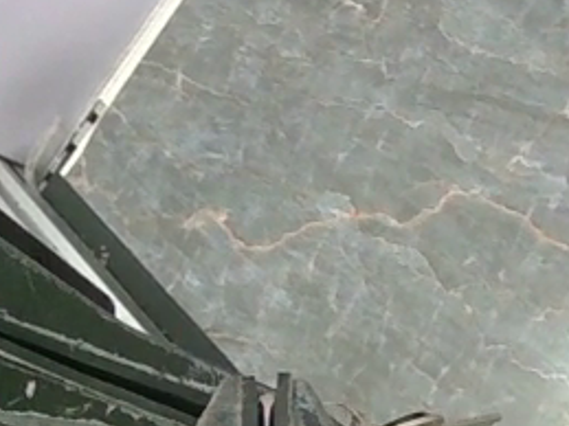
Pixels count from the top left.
- Find the difference in distance from the camera, pixel [49, 5] versus pixel [313, 251]. Measure in meters. A rough figure will do.
= 0.13
- For this image, determine the depth of pixel [418, 218]. Measure in meters. A rough figure will do.
= 0.56
- From the camera's viewpoint, is pixel [25, 312] closer in than pixel [277, 14]?
= yes
